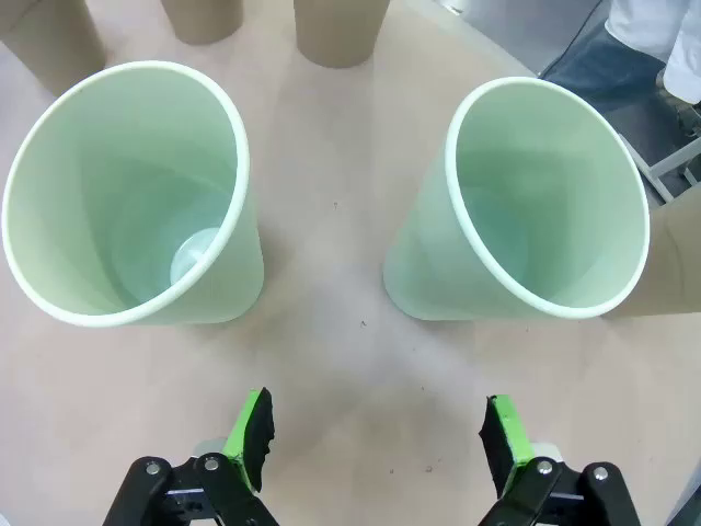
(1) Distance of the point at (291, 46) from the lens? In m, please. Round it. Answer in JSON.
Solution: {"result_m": 0.30}
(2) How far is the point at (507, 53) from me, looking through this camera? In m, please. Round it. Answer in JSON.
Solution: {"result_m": 1.47}
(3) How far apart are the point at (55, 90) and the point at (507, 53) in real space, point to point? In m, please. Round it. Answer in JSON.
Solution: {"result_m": 1.76}
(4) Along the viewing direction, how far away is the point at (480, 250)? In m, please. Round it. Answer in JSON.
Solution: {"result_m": 0.11}
